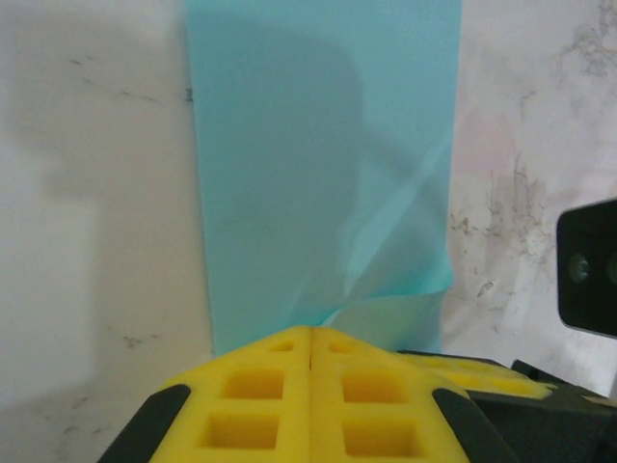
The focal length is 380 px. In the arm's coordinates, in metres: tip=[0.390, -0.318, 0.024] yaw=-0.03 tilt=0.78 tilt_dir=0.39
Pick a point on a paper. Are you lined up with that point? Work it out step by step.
Paper: at (324, 96)
Where the gripper would land, going straight down: (285, 332)
Error right in the picture ≈ 0.012 m
Error up in the picture ≈ 0.062 m
Picture right, in the arm's axes = (cos(yaw), sin(yaw)) = (cos(-0.03), sin(-0.03)) = (1.000, -0.030)
Picture up, in the arm's axes = (-sin(yaw), cos(yaw)) = (0.030, 1.000)
Move = error right × picture right + error up × picture up = 0.012 × (1.000, -0.030) + 0.062 × (0.030, 1.000) = (0.014, 0.062) m
Target = tip + move = (0.390, -0.318) + (0.014, 0.062) = (0.404, -0.256) m
Length of the move = √(0.014² + 0.062²) = 0.064 m
Lined up (within 0.02 m)? 0.064 ≥ 0.02, so no
